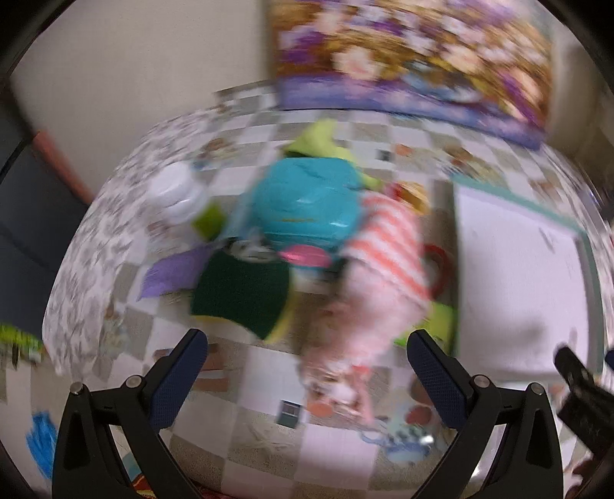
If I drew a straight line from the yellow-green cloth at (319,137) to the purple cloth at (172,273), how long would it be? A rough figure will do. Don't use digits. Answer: Twenty-one centimetres.
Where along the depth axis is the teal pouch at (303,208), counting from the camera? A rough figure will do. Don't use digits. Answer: Seventeen centimetres.
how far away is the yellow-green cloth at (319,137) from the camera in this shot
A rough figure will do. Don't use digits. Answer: Twenty-two centimetres.
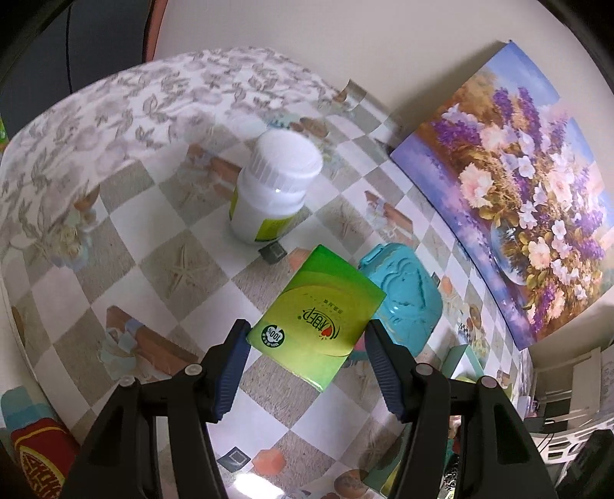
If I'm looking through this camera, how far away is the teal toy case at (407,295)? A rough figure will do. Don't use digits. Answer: Sixteen centimetres.
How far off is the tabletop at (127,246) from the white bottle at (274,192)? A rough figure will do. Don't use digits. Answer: Fifteen centimetres.
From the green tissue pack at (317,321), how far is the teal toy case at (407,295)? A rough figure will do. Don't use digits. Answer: Nine centimetres.
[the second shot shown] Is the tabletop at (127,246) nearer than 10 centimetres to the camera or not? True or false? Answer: False.
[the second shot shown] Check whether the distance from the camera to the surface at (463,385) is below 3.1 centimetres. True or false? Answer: False.
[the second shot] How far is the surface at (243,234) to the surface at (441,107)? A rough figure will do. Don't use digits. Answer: Forty centimetres.
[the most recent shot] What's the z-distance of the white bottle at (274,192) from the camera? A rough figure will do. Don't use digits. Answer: Sixteen centimetres.
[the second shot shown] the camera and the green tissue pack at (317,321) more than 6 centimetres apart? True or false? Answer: True.
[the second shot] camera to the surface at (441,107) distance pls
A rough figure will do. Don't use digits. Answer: Thirty centimetres.
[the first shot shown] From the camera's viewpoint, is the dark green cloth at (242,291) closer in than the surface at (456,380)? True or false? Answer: False.
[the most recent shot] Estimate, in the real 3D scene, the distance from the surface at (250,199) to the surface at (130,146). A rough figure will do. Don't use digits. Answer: Twenty centimetres.
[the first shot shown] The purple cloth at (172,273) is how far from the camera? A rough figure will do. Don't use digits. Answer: Twenty-three centimetres.
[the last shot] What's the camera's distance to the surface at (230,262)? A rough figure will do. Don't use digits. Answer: Twenty-one centimetres.
